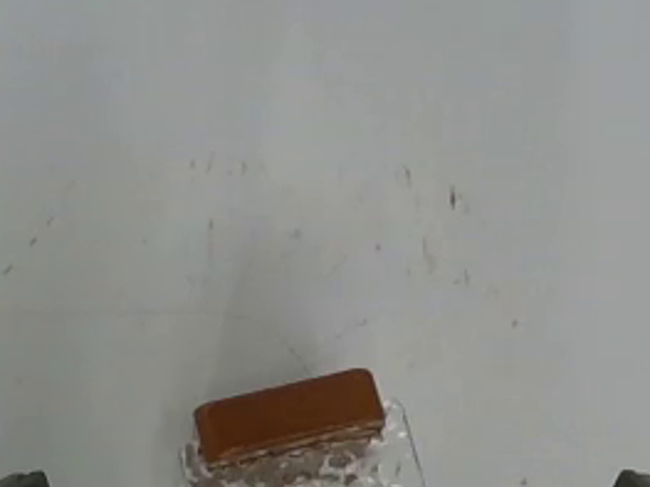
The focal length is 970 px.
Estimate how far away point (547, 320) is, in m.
0.407
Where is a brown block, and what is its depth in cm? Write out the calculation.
Location: (332, 409)
Edges: (198, 436), (379, 400)
Span in the image = sqrt((379 - 198)**2 + (436 - 400)**2) = 185 px
True span ~ 6.1 cm
Depth = focal length * true span / span in the image = 970 * 6.1 / 185 = 32.0 cm
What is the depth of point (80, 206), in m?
0.394
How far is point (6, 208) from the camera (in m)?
0.389
